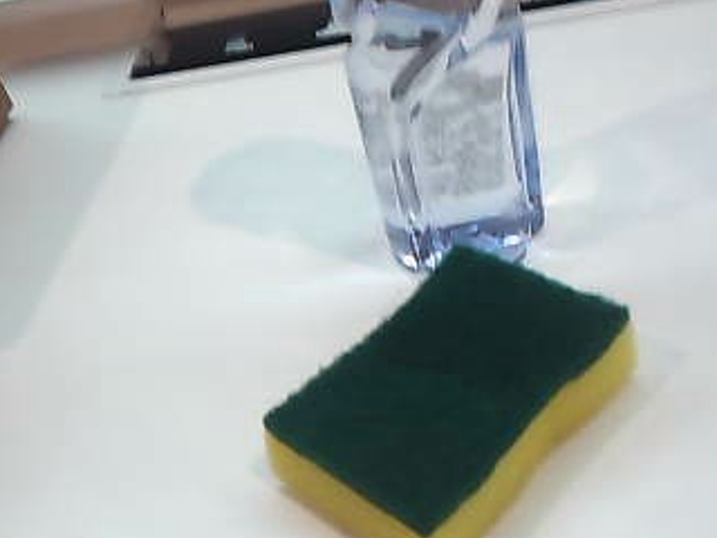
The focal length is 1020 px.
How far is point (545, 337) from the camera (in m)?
0.32
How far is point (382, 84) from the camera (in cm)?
34.1
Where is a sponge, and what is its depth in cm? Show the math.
Position in the image: (417, 436)
Edge pixels: (332, 521), (554, 280)
Size in pixels = √((554 - 332)² + (521 - 280)²) = 328 px
Real size ≈ 10.6 cm
Distance from the camera = focal length · real size / size in pixels = 1020 · 10.6 / 328 = 33.0 cm
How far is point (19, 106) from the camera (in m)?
0.59
